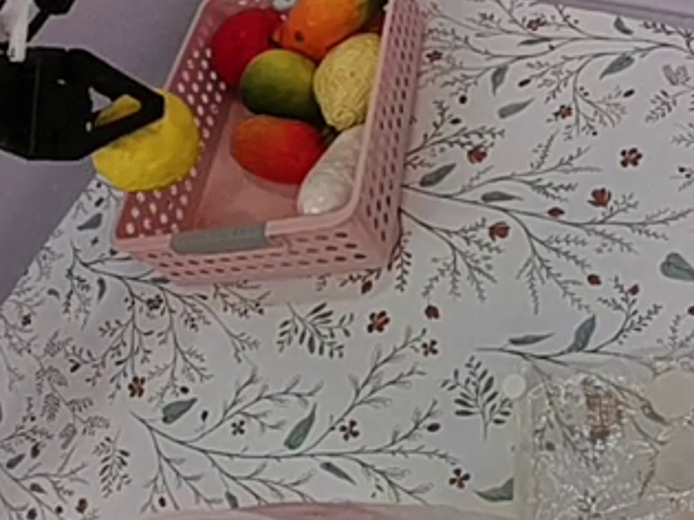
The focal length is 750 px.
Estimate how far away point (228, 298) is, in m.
0.57
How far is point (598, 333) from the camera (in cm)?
46.0
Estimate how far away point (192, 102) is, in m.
0.64
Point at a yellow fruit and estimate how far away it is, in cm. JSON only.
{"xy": [347, 73], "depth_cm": 56.6}
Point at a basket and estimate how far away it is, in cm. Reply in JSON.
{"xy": [252, 232], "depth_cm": 48.9}
